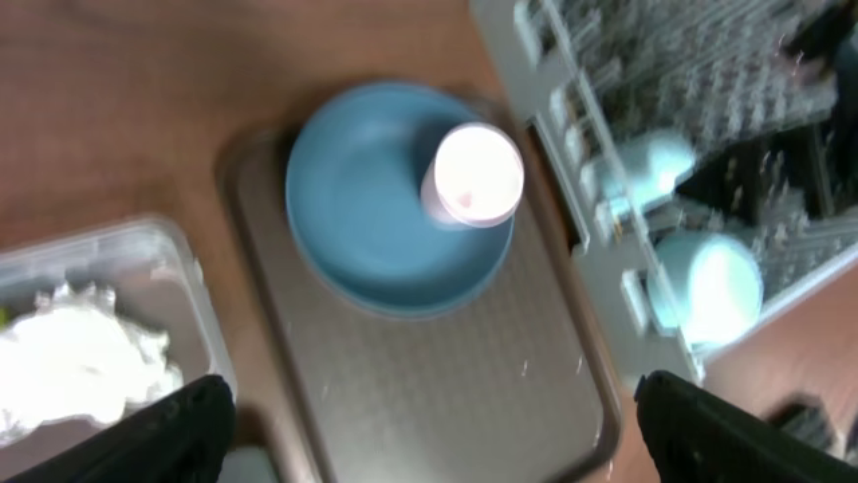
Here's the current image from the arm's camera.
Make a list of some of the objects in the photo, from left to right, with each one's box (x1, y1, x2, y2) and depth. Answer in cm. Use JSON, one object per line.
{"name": "clear plastic container", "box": [0, 217, 236, 480], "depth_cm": 34.4}
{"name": "crumpled white paper", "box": [0, 284, 182, 447], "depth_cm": 27.5}
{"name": "gray tray", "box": [224, 133, 621, 483], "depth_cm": 42.6}
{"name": "blue plate", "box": [286, 83, 513, 317], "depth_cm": 40.9}
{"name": "white cup", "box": [421, 122, 524, 228], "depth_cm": 35.4}
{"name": "metal dish rack", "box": [471, 0, 858, 385], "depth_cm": 44.5}
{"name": "light blue cup", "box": [646, 232, 763, 347], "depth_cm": 41.4}

